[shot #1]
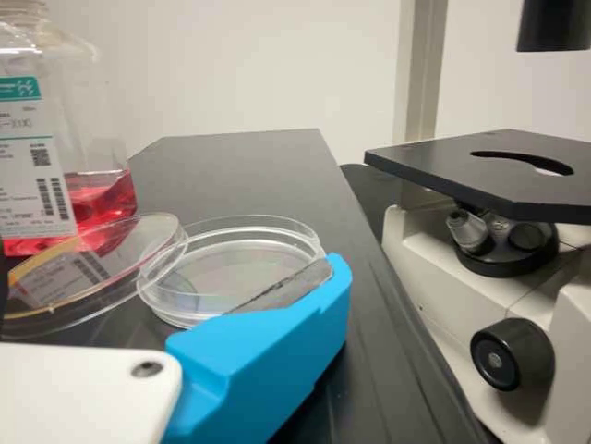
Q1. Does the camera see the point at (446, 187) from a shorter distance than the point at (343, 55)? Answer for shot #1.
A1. Yes.

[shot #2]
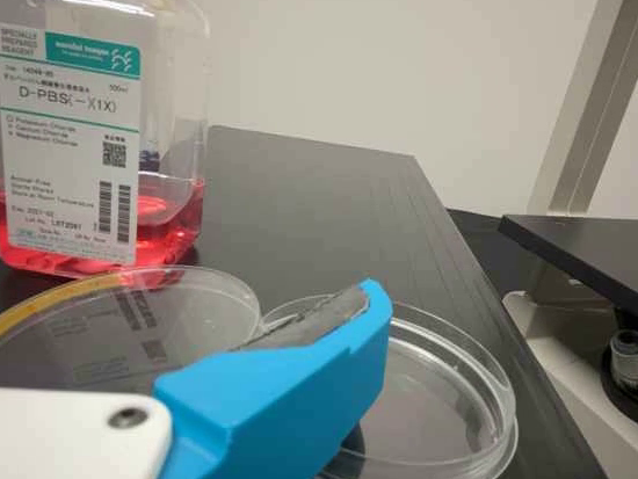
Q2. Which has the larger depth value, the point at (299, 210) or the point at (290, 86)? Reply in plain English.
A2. My answer is the point at (290, 86).

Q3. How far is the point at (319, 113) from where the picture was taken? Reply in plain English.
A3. The depth is 1037 mm.

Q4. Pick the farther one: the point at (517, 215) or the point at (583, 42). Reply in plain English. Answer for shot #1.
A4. The point at (583, 42) is further.

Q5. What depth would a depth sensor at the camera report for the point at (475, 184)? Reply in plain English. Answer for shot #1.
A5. 257 mm, roughly.

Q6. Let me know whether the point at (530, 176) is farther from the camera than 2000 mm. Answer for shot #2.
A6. No.

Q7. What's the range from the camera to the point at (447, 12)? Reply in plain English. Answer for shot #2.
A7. I'd say 960 mm.

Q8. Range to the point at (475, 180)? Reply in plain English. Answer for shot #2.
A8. I'd say 1082 mm.

